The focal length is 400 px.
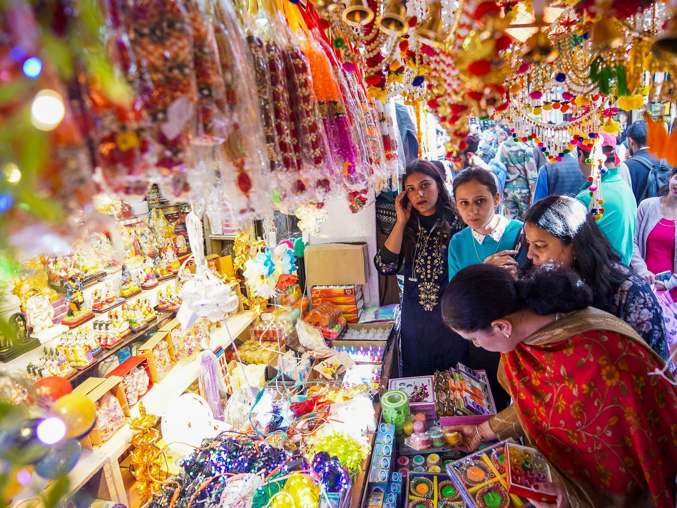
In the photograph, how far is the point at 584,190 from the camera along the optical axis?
2.75 meters

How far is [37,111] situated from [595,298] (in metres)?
1.88

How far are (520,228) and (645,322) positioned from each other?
82cm

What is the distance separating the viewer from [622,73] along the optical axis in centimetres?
88

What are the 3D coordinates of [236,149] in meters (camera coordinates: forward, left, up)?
(0.78, 0.19, 0.20)

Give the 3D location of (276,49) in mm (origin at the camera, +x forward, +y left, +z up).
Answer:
(907, 135, 457)

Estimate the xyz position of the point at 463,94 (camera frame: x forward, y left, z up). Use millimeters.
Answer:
(846, -270, 344)

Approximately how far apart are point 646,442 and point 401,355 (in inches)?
67.9

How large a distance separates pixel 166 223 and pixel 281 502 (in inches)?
73.5

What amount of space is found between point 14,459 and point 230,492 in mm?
1086

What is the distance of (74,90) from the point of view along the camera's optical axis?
20.2 inches

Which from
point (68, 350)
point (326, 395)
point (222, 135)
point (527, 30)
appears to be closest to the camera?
point (222, 135)

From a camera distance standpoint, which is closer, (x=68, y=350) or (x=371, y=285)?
(x=68, y=350)

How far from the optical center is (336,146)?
1080 millimetres

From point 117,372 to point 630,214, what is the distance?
3042mm

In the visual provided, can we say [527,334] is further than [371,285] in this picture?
No

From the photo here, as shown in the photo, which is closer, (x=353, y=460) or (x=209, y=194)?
(x=209, y=194)

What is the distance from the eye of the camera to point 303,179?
972 mm

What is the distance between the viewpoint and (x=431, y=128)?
3.39 meters

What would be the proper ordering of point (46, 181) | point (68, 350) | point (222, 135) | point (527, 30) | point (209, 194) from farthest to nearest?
1. point (68, 350)
2. point (527, 30)
3. point (209, 194)
4. point (222, 135)
5. point (46, 181)

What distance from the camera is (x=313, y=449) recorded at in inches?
67.6

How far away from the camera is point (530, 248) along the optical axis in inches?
70.7

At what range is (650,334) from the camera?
1.57 m
